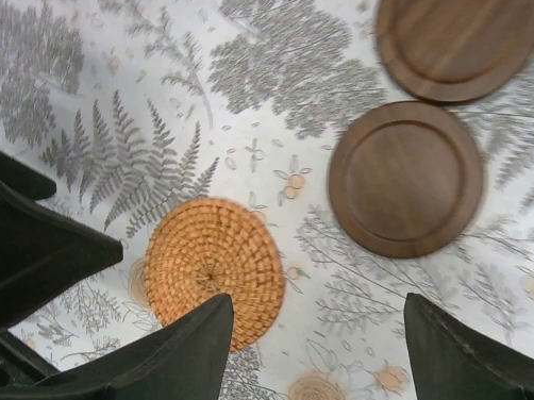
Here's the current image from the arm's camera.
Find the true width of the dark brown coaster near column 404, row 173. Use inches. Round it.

The physical width of the dark brown coaster near column 404, row 173 comes out to 3in.

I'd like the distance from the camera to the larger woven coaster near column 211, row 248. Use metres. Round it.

The depth of the larger woven coaster near column 211, row 248 is 0.28m.

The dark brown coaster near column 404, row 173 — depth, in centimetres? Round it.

The camera is separated from the dark brown coaster near column 404, row 173 by 24cm.

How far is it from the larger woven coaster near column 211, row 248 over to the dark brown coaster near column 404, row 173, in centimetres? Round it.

The straight-line distance between the larger woven coaster near column 211, row 248 and the dark brown coaster near column 404, row 173 is 14cm.

